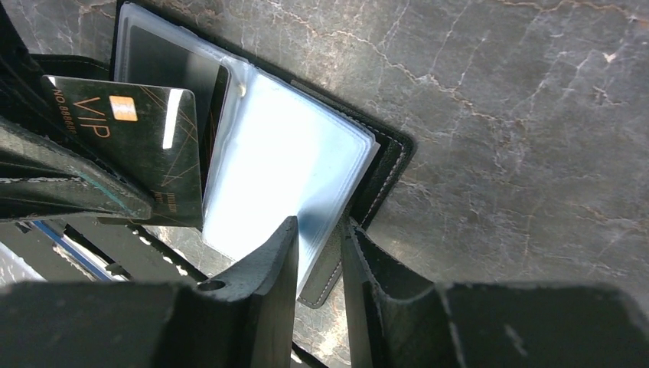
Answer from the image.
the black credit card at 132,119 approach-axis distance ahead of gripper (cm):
2.9
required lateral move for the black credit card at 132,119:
left
